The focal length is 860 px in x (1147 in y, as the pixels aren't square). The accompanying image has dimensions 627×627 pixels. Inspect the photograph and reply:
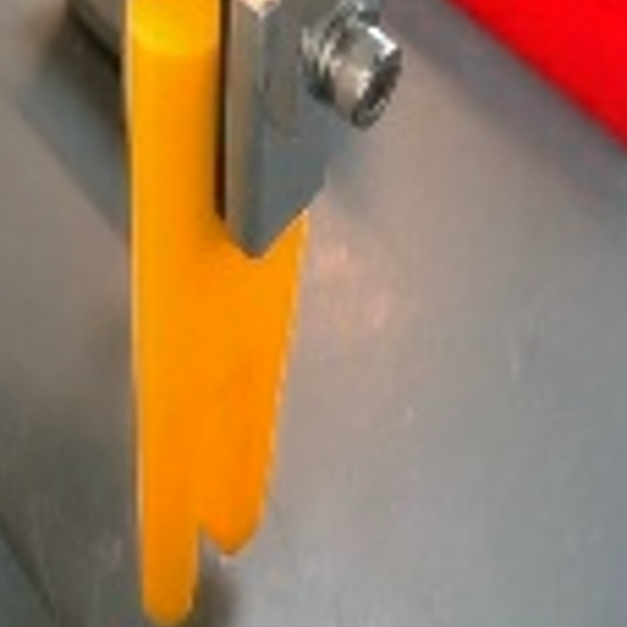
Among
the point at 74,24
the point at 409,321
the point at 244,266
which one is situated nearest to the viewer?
the point at 244,266

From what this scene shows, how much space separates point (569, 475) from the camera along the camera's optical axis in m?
0.305

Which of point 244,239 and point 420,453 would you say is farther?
point 420,453

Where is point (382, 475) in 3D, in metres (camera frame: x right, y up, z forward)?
(0.022, -0.041, 0.295)

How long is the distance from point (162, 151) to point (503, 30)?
0.304 metres

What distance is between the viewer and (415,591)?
0.277m

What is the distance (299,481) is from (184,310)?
13.7cm

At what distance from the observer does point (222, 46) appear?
5.06 inches

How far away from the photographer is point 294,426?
11.80 inches

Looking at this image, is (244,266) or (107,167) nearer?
(244,266)

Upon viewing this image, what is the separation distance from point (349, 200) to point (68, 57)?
136 mm

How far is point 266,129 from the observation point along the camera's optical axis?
0.434ft

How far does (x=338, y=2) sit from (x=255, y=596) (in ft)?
0.595

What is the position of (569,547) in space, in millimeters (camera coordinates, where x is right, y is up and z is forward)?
(81, -57, 292)

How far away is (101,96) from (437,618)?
0.214 metres

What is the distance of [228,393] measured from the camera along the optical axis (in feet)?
0.621

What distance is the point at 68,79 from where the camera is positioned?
0.370 metres

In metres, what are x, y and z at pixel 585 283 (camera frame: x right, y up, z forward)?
(0.103, 0.009, 0.348)

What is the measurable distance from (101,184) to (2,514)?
0.117 m

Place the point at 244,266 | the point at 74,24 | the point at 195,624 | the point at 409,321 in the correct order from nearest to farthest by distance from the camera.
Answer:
1. the point at 244,266
2. the point at 195,624
3. the point at 409,321
4. the point at 74,24

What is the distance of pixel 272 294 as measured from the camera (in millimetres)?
181

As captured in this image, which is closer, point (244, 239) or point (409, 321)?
point (244, 239)

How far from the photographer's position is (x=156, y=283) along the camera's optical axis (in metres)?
0.156
